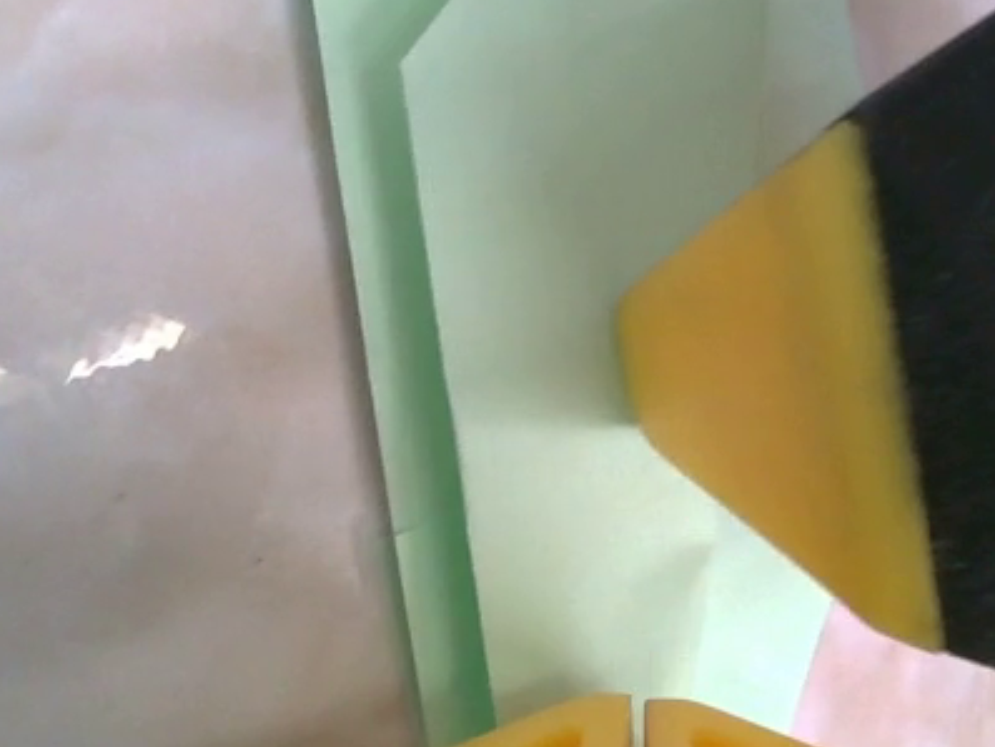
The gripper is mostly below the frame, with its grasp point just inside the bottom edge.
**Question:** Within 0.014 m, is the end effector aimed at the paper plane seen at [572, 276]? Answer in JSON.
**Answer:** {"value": false}

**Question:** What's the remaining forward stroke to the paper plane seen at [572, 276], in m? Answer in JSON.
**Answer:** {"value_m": 0.034}

